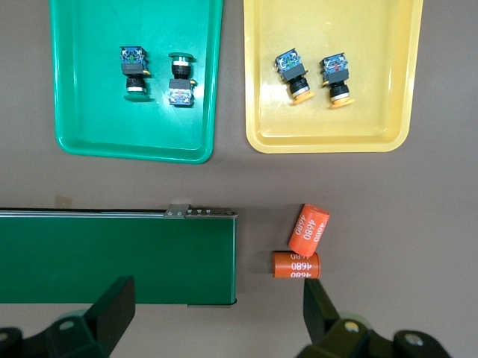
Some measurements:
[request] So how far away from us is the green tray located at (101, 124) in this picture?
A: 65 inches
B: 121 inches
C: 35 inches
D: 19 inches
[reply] D
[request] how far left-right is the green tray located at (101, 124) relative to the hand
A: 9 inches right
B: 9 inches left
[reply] B
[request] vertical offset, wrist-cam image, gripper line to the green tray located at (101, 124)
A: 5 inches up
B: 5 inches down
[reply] A
